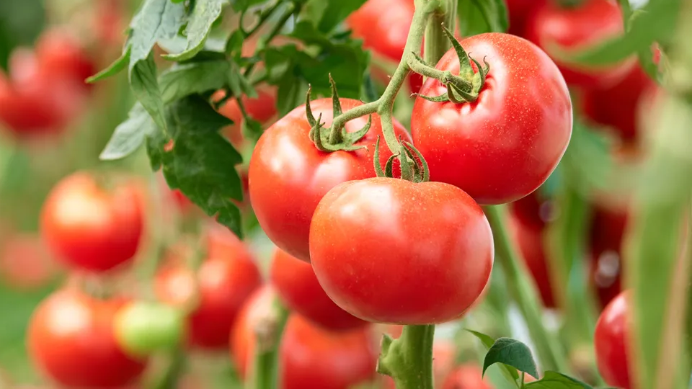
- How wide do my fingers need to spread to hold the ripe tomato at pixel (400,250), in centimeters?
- 7.3cm
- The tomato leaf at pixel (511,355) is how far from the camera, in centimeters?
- 60.6cm
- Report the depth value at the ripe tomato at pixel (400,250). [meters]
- 0.525m
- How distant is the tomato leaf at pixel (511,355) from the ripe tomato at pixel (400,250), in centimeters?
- 11.3cm
